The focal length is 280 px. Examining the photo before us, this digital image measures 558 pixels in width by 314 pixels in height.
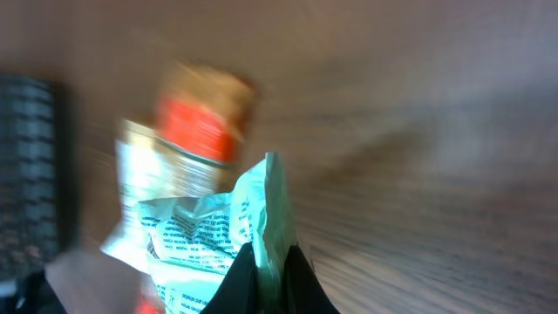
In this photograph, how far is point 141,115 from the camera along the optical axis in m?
0.372

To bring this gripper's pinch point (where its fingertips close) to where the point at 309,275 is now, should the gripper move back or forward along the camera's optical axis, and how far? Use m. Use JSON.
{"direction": "back", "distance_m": 0.025}

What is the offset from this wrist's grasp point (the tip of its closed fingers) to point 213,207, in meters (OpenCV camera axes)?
(-0.028, -0.012, 0.031)

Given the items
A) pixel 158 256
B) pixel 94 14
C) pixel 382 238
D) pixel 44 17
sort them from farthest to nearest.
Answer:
pixel 44 17, pixel 94 14, pixel 382 238, pixel 158 256

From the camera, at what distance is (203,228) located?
11.9 cm

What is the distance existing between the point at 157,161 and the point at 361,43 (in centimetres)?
21.3

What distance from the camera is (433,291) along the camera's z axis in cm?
16.5

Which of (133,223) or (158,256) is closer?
(158,256)

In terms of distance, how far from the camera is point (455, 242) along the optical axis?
15.7 cm

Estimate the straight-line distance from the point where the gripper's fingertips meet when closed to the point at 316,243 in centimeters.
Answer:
12.7

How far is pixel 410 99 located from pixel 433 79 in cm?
1.6

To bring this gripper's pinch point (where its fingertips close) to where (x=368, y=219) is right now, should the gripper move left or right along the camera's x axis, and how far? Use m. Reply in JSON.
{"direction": "right", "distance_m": 0.061}

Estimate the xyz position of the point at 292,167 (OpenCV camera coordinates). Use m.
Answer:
(0.013, 0.009, 0.224)

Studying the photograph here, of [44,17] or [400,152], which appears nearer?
[400,152]

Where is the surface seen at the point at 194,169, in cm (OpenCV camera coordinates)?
(-7.2, 1.2, 25.0)

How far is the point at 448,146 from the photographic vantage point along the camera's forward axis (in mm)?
156

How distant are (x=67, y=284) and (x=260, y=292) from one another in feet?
2.586

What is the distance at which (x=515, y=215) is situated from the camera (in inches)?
5.51

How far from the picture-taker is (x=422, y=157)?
0.165m

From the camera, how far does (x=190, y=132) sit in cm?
24.4

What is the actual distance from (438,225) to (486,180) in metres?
0.035

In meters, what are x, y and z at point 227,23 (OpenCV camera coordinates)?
(-0.045, -0.122, 0.260)

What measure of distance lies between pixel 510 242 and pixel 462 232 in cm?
2.0

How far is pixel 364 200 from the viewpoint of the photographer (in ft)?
0.619

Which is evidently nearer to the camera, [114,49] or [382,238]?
[382,238]

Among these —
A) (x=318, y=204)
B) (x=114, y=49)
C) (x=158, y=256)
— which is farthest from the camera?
(x=114, y=49)

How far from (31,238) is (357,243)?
22.57 inches
